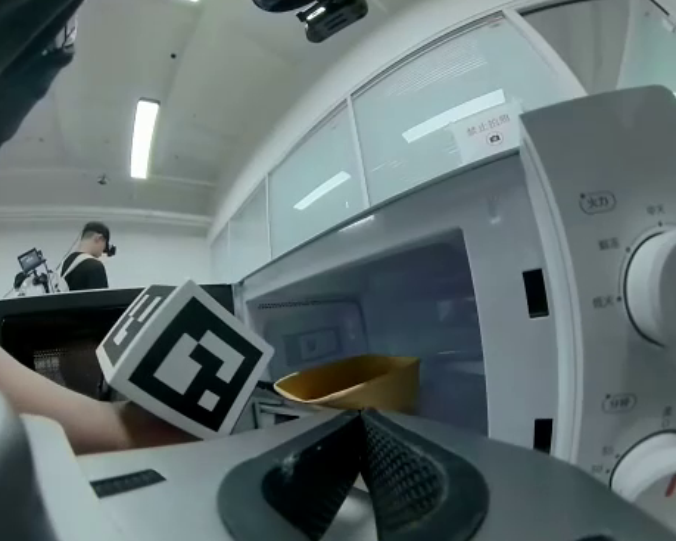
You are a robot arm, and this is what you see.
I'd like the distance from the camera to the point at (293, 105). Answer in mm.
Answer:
1855 millimetres
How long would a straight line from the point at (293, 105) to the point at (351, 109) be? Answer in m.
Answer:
0.885 metres
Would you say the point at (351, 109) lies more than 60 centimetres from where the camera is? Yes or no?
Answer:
yes
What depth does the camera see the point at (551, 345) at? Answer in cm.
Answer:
7.5 centimetres
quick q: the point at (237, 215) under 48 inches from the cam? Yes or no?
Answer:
no
